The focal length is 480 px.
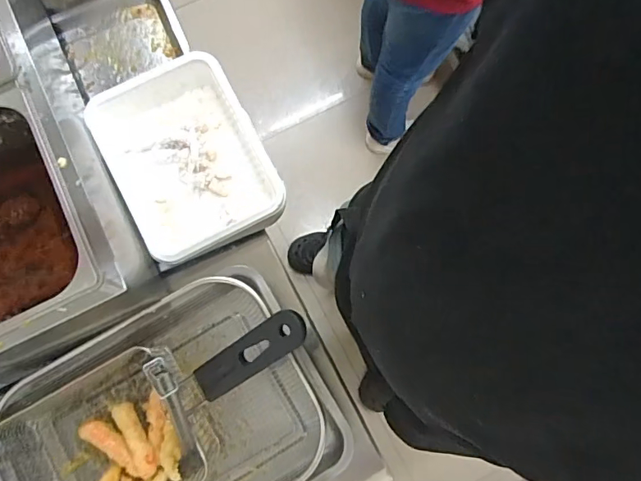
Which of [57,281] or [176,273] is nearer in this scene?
[57,281]

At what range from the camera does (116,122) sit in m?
0.662

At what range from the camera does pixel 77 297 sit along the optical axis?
49.2cm

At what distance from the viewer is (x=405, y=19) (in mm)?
901

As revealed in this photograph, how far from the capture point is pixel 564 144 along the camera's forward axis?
29.7cm

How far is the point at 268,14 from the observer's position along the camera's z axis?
157.3cm

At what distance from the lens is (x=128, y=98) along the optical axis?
0.661 meters

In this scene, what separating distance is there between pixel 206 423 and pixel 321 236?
2.693 feet

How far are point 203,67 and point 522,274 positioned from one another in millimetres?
534

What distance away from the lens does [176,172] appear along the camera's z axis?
687mm

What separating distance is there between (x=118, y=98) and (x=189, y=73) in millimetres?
102

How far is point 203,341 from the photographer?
654 mm

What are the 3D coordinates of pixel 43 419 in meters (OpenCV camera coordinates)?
(-0.354, 0.229, 0.612)

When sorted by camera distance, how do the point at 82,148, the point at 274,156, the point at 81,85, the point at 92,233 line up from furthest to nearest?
the point at 274,156 → the point at 81,85 → the point at 82,148 → the point at 92,233

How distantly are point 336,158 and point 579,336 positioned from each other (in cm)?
130.5

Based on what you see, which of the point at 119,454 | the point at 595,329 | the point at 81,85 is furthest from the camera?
the point at 81,85

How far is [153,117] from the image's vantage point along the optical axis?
2.268 ft

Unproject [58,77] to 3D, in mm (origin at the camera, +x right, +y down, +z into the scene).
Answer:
(-395, -246, 724)

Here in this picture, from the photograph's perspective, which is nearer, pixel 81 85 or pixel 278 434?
pixel 278 434

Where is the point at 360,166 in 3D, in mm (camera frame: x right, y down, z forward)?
(131, -243, 1570)

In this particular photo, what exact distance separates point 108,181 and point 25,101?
14.1 cm

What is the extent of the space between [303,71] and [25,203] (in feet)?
3.824

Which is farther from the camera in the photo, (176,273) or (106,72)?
(106,72)
